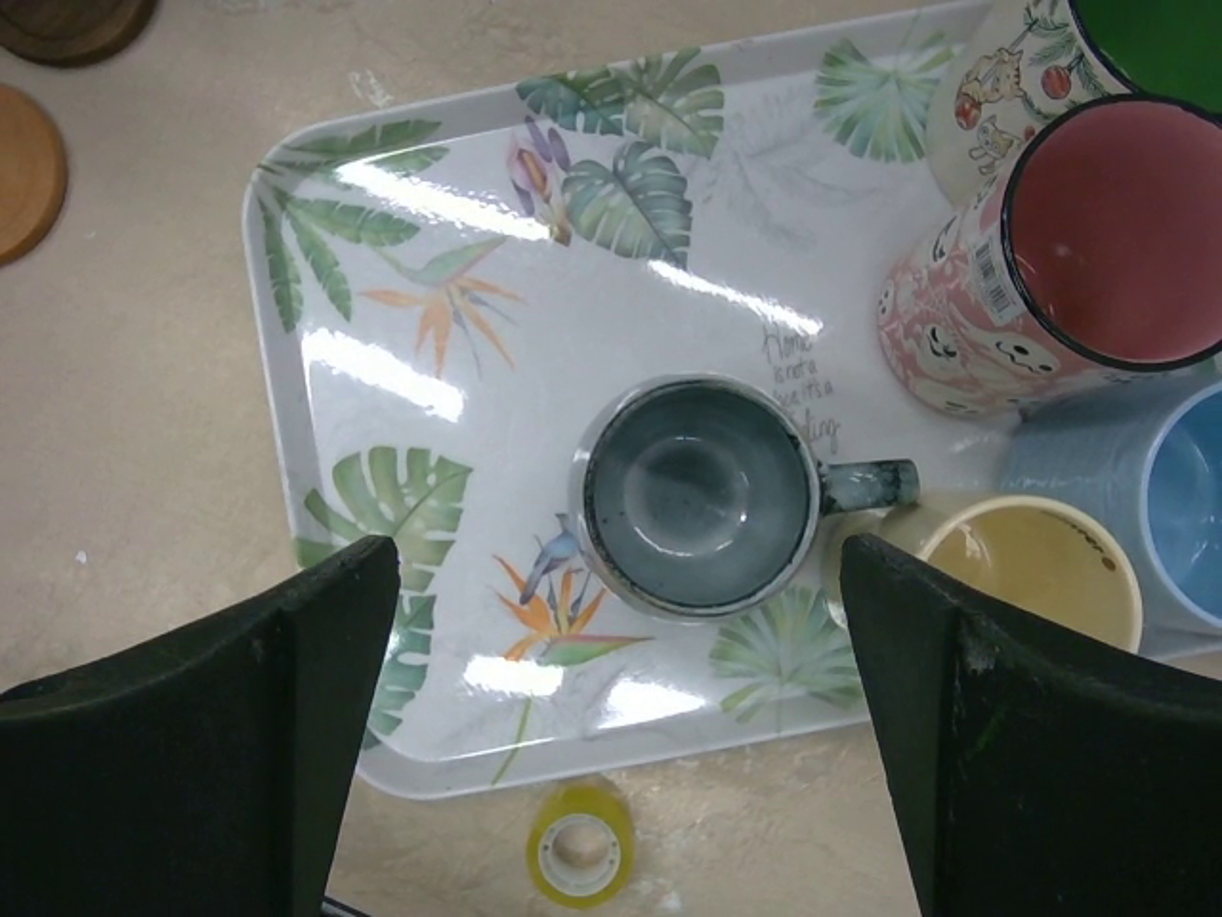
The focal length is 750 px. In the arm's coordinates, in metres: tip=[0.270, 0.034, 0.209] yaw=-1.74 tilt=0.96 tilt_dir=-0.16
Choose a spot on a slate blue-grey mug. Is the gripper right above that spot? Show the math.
Slate blue-grey mug: pixel (701, 495)
Where the gripper would land: (627, 533)
Gap right in the picture ≈ 0.033 m
Gap up in the picture ≈ 0.017 m
Picture right, in the arm's axes = (cos(yaw), sin(yaw)) = (cos(-1.74), sin(-1.74)) = (-0.168, -0.986)
Picture up, in the arm's axes = (-sin(yaw), cos(yaw)) = (0.986, -0.168)
Move = gap right × picture right + gap up × picture up = 0.033 × (-0.168, -0.986) + 0.017 × (0.986, -0.168) = (0.011, -0.035) m
Goal = tip + move = (0.270, 0.034) + (0.011, -0.035) = (0.281, -0.001) m
Distance to move = √(0.011² + (-0.035)²) = 0.037 m
Lined up (within 0.02 m)? 0.037 ≥ 0.02, so no
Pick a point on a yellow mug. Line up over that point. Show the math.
Yellow mug: pixel (1033, 553)
Where the gripper would land: (627, 533)
Gap right in the picture ≈ 0.154 m
Gap up in the picture ≈ -0.007 m
Picture right, in the arm's axes = (cos(yaw), sin(yaw)) = (cos(-1.74), sin(-1.74)) = (-0.168, -0.986)
Picture up, in the arm's axes = (-sin(yaw), cos(yaw)) = (0.986, -0.168)
Move = gap right × picture right + gap up × picture up = 0.154 × (-0.168, -0.986) + (-0.007) × (0.986, -0.168) = (-0.033, -0.151) m
Goal = tip + move = (0.270, 0.034) + (-0.033, -0.151) = (0.237, -0.117) m
Distance to move = √((-0.033)² + (-0.151)²) = 0.155 m
Lined up to begin with (within 0.02 m)? 0.155 ≥ 0.02, so no
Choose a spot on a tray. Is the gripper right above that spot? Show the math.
Tray: pixel (478, 262)
Where the gripper would land: (627, 533)
Gap right in the picture ≈ -0.069 m
Gap up in the picture ≈ 0.125 m
Picture right, in the arm's axes = (cos(yaw), sin(yaw)) = (cos(-1.74), sin(-1.74)) = (-0.168, -0.986)
Picture up, in the arm's axes = (-sin(yaw), cos(yaw)) = (0.986, -0.168)
Move = gap right × picture right + gap up × picture up = -0.069 × (-0.168, -0.986) + 0.125 × (0.986, -0.168) = (0.135, 0.047) m
Goal = tip + move = (0.270, 0.034) + (0.135, 0.047) = (0.405, 0.081) m
Distance to move = √(0.135² + 0.047²) = 0.143 m
Lined up (within 0.02 m)? 0.143 ≥ 0.02, so no
